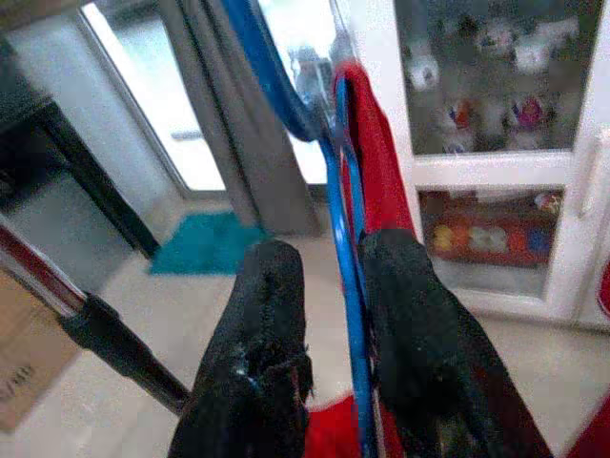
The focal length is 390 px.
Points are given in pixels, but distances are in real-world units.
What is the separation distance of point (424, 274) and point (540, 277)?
871 mm

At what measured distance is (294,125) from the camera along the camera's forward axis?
0.086 metres

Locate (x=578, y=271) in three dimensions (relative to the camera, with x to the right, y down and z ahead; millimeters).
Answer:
(518, 85, 730)

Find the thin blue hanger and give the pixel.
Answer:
(348, 285)

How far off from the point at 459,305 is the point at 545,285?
87.4 centimetres

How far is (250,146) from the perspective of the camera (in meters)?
1.067

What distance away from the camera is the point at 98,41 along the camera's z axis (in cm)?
125.1

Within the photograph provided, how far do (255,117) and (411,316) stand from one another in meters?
0.981

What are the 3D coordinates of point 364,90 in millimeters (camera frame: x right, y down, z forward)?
(23, -53, 150)

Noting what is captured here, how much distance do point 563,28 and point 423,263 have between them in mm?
589

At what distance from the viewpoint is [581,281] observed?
742 millimetres

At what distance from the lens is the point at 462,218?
0.811m

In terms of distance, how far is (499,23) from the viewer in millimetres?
526

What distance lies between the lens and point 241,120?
1007 mm

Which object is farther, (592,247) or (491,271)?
(491,271)

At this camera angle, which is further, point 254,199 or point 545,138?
point 254,199

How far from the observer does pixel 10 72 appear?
1021mm

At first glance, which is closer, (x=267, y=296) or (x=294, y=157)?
(x=267, y=296)
